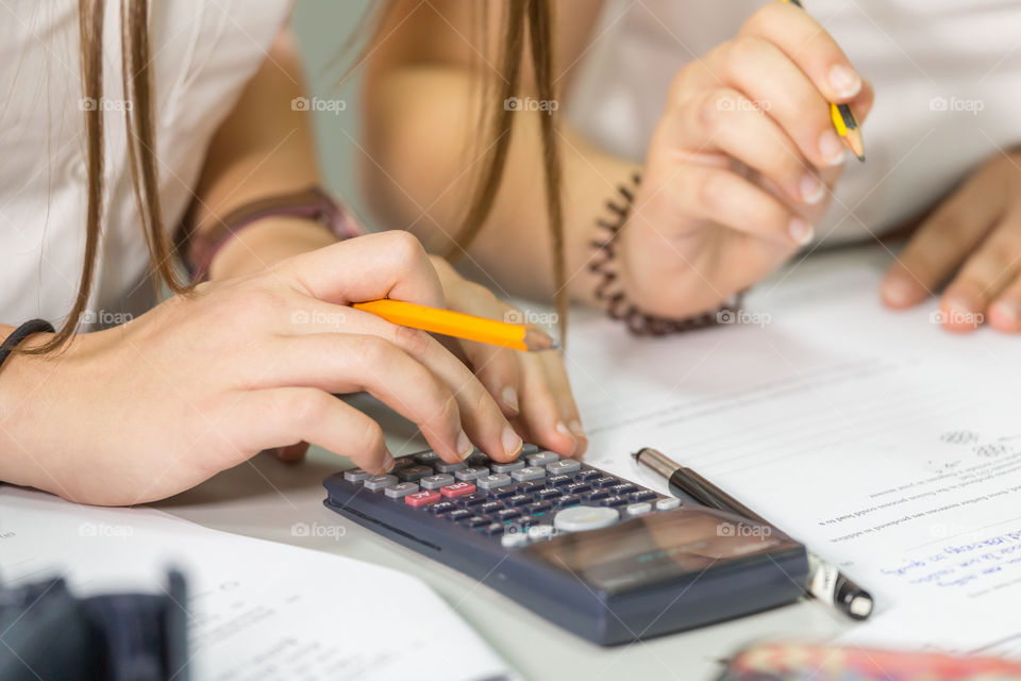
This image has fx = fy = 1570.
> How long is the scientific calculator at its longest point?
6.0 inches.
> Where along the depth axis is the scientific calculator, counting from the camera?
19.0 inches.
